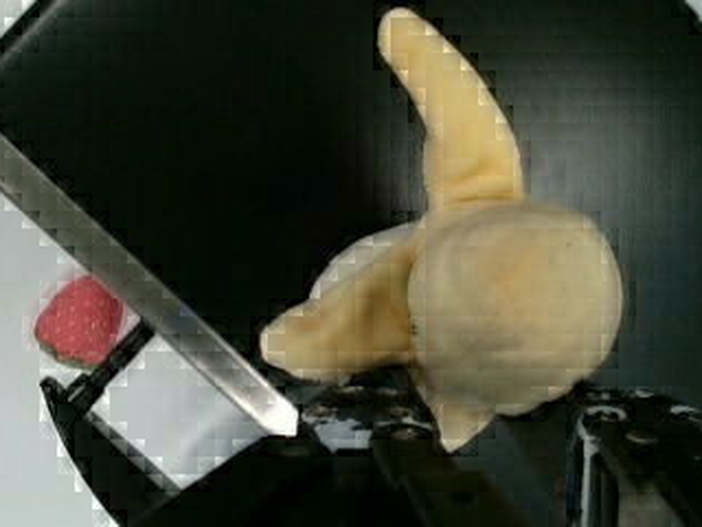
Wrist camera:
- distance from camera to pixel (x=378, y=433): 11.7 cm
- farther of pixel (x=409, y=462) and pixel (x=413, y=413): Pixel (x=413, y=413)
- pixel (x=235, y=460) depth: 10.4 cm
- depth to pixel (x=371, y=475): 10.7 cm
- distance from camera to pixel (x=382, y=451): 10.9 cm
